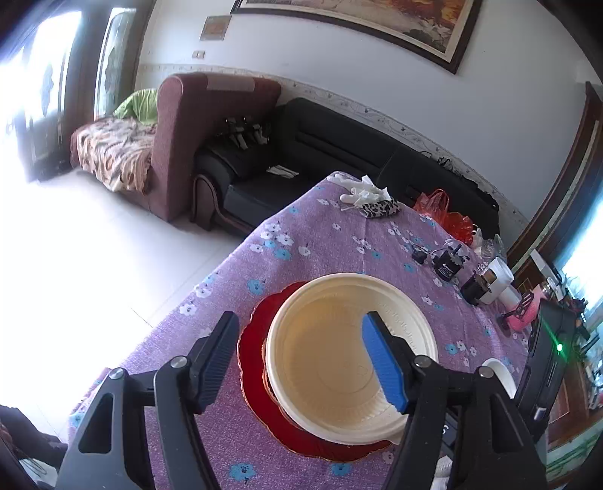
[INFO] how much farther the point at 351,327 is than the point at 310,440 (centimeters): 6.4
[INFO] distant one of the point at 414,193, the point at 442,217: point at 414,193
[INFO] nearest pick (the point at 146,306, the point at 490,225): point at 146,306
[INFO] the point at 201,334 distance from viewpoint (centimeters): 21.8
